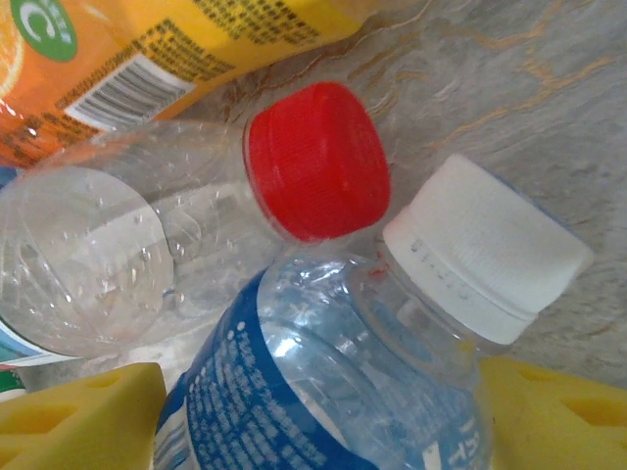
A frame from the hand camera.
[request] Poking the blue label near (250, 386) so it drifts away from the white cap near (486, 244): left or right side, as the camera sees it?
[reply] right
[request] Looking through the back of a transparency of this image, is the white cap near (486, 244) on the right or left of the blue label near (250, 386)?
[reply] left
